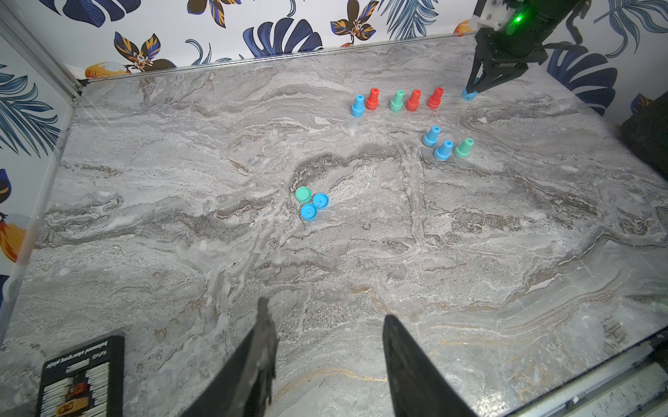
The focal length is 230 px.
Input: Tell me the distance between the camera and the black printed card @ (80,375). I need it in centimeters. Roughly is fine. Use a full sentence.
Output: The black printed card @ (80,375) sits 25 cm from the camera.
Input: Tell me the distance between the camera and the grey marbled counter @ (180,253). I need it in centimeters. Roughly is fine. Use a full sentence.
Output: The grey marbled counter @ (180,253) sits 33 cm from the camera.
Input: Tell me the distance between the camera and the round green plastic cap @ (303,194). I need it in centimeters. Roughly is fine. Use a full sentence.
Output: The round green plastic cap @ (303,194) sits 39 cm from the camera.
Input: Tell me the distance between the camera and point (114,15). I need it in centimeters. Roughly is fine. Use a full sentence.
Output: Point (114,15) sits 47 cm from the camera.
